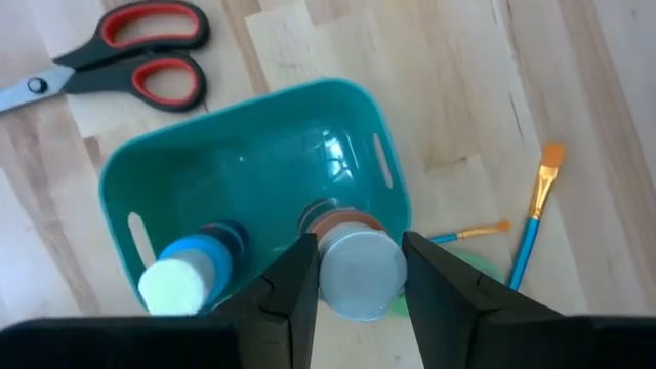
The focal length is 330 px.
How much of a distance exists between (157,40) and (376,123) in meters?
0.155

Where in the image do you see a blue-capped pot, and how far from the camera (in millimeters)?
(185, 277), 133 millimeters

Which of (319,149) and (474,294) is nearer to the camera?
(474,294)

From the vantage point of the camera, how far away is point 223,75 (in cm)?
22.9

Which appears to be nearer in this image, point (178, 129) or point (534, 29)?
point (178, 129)

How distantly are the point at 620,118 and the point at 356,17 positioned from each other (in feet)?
0.703

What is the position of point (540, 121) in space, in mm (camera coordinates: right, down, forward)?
(157, -50, 246)

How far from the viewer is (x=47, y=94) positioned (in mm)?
217

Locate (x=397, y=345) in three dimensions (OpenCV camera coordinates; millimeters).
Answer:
(50, 118, 247)

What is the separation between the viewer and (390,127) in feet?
0.784

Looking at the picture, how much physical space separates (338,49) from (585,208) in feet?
0.727

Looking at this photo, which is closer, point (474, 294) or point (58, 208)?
point (474, 294)

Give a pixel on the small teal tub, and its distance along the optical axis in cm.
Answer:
[256,154], 22.9 cm

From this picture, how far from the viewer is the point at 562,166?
0.816 feet

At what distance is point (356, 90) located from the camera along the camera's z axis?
17.7 cm

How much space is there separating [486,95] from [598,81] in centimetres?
8.8

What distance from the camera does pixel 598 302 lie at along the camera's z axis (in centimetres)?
25.6

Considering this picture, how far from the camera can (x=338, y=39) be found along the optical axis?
0.766 feet

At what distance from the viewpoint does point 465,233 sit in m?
0.244
